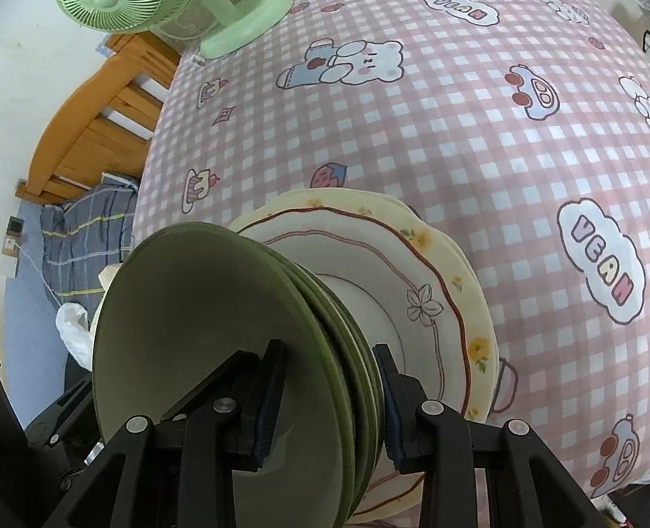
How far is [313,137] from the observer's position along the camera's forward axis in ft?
0.776

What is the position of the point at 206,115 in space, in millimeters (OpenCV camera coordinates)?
(-146, -186, 309)

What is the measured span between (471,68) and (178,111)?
1.226ft

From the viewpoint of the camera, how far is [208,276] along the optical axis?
4.47 inches

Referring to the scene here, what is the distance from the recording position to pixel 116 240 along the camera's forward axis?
707mm

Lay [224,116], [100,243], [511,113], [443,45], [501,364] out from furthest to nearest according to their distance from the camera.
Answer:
[100,243]
[224,116]
[443,45]
[511,113]
[501,364]

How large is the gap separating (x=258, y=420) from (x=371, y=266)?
0.099 meters

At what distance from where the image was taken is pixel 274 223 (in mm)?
168

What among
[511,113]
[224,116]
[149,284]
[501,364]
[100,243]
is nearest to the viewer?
[149,284]

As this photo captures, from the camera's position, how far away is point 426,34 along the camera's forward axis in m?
0.218

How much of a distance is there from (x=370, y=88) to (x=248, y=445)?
0.268 m

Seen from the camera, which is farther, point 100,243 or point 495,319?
point 100,243

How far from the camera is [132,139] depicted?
67.2 cm

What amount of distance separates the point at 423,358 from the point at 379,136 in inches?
6.59

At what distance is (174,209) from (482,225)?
295 millimetres

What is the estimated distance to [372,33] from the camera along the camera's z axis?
0.242m

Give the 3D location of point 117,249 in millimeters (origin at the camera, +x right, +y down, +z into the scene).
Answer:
(-611, -49, 704)

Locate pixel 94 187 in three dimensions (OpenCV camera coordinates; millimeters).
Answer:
(-805, -277, 764)

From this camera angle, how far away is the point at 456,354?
118mm

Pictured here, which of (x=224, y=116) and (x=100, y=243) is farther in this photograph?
(x=100, y=243)

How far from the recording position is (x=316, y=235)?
16.1cm

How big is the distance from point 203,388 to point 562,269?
21.2 cm

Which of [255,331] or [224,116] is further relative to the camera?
[224,116]
